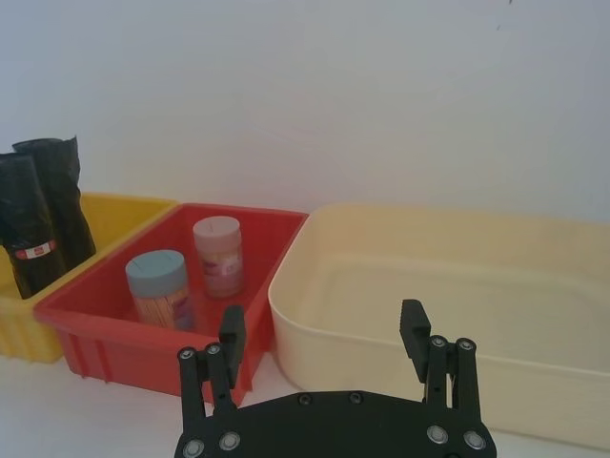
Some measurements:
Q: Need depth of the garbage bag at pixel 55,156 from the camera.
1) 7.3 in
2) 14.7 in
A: 2) 14.7 in
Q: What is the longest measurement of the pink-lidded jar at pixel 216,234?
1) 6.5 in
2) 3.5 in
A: 2) 3.5 in
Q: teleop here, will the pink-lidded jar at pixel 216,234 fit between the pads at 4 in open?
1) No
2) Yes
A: 2) Yes
